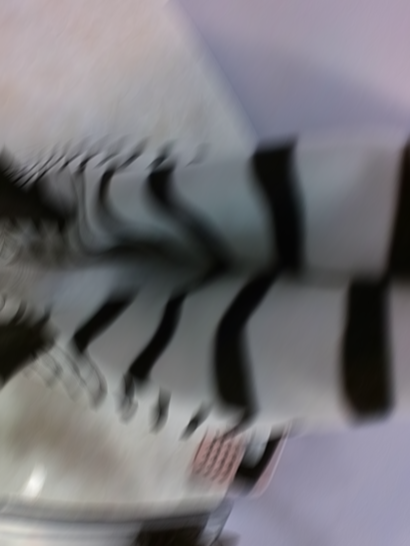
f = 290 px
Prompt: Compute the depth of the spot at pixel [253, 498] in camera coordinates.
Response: I'd estimate 529 millimetres.

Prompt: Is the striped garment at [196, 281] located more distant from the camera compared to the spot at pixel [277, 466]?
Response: No

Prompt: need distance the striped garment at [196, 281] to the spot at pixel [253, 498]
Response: Close to 711 millimetres.

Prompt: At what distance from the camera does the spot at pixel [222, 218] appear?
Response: 58 millimetres or so.

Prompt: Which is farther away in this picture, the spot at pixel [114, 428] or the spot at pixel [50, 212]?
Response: The spot at pixel [114, 428] is the farther one.

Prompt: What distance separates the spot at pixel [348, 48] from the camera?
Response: The camera is 344 millimetres from the spot at pixel [348, 48].

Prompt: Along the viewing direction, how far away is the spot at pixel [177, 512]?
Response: About 390 millimetres from the camera.

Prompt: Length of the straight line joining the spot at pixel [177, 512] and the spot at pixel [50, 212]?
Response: I get 546 millimetres.

